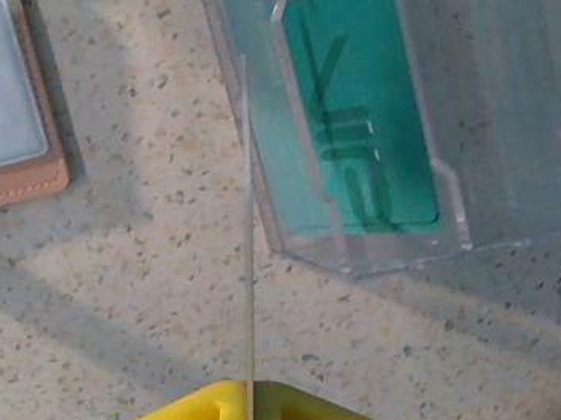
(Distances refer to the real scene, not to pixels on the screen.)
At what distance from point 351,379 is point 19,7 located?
0.566 ft

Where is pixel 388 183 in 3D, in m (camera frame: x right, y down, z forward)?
(0.030, -0.008, 0.178)

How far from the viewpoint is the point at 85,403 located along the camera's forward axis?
0.739 ft

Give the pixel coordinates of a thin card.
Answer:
[251,320]

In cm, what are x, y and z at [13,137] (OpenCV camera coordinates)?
(-8.6, -2.3, 19.4)

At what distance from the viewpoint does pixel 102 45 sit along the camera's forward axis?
0.199 m

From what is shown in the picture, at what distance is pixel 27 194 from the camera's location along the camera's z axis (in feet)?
0.655

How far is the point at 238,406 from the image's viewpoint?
8.1 centimetres

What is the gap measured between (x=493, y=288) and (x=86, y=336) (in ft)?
0.483

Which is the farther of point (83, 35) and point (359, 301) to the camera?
point (359, 301)

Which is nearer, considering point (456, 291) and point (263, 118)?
point (263, 118)

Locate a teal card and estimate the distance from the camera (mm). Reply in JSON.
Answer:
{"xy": [345, 81], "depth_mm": 171}

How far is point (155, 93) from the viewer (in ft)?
0.670

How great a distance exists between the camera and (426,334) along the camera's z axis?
234mm

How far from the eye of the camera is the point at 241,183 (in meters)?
0.214

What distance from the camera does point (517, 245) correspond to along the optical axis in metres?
0.229

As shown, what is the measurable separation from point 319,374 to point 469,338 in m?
0.057

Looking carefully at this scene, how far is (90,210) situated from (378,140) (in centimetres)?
10.1

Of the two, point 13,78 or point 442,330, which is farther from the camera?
point 442,330
